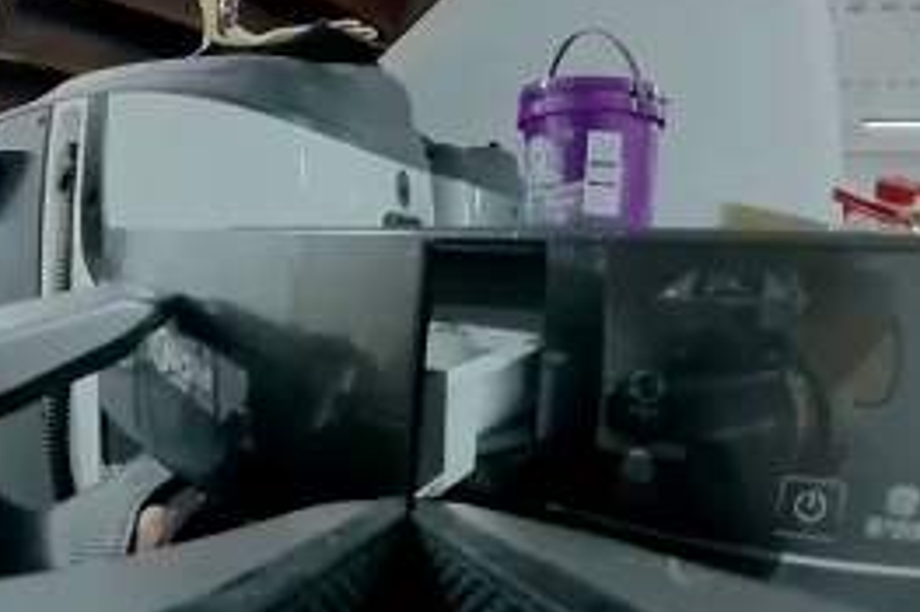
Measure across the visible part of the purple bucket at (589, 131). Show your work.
True size ≈ 14.9 cm
Edge pixels: (519, 127), (659, 127)
Size in the image = 659 - 519 = 140 px
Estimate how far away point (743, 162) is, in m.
1.417
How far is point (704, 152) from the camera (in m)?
1.460
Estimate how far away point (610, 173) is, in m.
0.510
